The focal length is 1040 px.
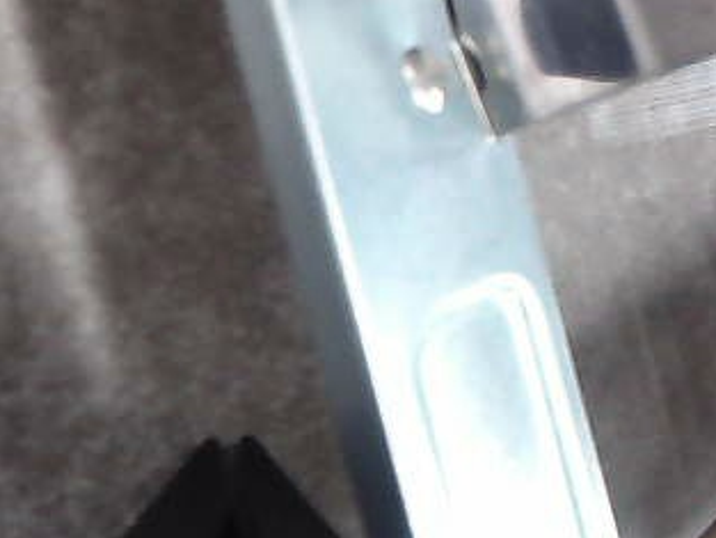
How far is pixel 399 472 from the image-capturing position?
97mm

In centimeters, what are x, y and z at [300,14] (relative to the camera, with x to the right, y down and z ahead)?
(-0.5, -2.3, 9.2)

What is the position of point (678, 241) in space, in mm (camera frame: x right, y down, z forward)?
(60, -6, 208)

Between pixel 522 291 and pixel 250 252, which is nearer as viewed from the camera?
pixel 522 291

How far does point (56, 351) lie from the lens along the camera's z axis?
0.114 meters

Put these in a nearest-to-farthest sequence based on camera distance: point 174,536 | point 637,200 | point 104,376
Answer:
1. point 174,536
2. point 104,376
3. point 637,200

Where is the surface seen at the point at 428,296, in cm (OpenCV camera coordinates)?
(0.7, 0.3, 10.2)

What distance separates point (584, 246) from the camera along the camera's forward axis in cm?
18.3

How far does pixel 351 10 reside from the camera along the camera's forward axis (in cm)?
9.7

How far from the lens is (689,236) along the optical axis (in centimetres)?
21.2

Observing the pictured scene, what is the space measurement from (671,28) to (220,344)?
6.4 centimetres

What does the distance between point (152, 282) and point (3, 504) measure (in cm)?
3.1

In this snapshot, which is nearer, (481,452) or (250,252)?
(481,452)

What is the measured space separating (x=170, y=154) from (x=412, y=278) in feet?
0.141

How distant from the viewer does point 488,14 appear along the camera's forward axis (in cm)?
11.0

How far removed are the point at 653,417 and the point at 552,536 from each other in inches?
3.31

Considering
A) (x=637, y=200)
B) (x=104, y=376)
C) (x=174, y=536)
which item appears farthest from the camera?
(x=637, y=200)

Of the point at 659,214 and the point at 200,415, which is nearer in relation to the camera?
the point at 200,415

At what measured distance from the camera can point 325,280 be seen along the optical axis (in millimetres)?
96

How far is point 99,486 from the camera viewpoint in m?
0.117

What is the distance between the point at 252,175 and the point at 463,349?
0.152ft

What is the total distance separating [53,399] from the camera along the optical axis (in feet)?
0.372

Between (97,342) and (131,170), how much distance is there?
2.1 centimetres
